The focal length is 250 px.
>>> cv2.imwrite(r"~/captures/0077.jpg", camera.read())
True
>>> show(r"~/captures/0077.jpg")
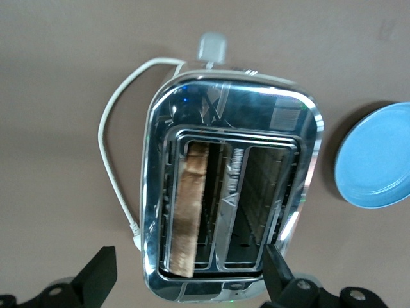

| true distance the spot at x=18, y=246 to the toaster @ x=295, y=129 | 49 cm. |
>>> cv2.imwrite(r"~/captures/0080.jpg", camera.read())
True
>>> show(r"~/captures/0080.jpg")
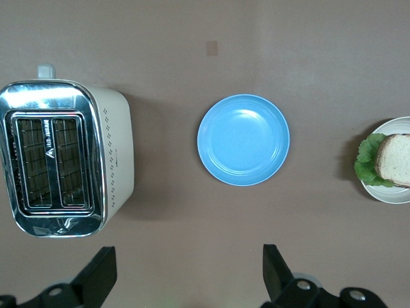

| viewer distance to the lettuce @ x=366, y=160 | 52 cm. |
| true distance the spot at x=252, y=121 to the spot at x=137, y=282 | 49 cm. |
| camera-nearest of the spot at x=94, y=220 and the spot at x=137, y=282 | The spot at x=94, y=220. |
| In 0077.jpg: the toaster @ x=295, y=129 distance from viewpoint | 21 cm. |
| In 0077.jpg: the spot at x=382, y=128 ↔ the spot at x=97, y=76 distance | 46 cm. |
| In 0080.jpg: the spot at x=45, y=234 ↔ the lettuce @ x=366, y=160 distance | 62 cm. |
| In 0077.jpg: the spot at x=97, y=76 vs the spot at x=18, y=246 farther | The spot at x=18, y=246. |
